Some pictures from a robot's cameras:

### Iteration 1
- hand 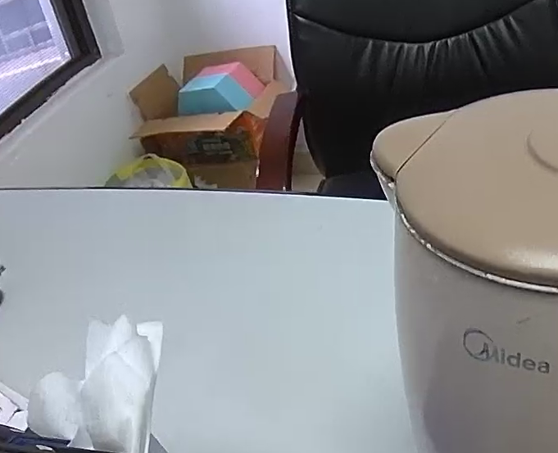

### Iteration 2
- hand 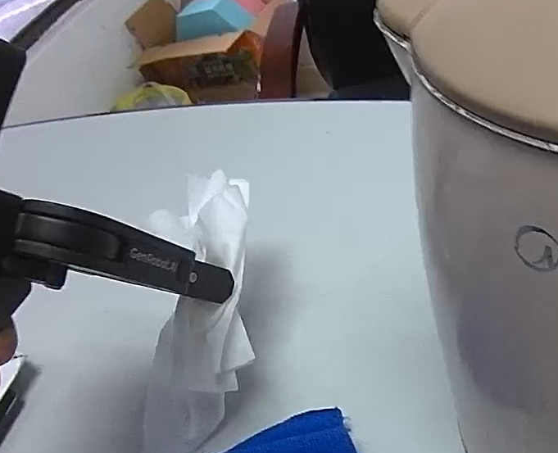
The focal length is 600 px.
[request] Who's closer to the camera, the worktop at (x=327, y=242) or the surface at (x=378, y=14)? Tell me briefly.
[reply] The surface at (x=378, y=14), it seems.
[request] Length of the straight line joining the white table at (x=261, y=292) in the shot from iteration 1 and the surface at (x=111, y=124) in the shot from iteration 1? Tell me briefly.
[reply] Roughly 4.6 feet in a straight line.
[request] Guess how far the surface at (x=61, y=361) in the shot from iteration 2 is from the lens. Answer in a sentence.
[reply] The depth is 1.5 feet.
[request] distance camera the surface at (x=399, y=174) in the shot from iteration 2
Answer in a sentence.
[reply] The camera is 1.5 feet from the surface at (x=399, y=174) in the shot from iteration 2.
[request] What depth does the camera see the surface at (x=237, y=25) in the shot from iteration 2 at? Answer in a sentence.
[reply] It's about 5.4 feet away.
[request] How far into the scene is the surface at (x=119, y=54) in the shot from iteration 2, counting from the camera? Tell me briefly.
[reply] 5.7 feet or so.
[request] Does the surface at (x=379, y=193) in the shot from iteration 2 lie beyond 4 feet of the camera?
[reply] no
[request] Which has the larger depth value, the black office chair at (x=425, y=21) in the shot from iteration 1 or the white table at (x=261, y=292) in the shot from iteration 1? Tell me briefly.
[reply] Farther: the black office chair
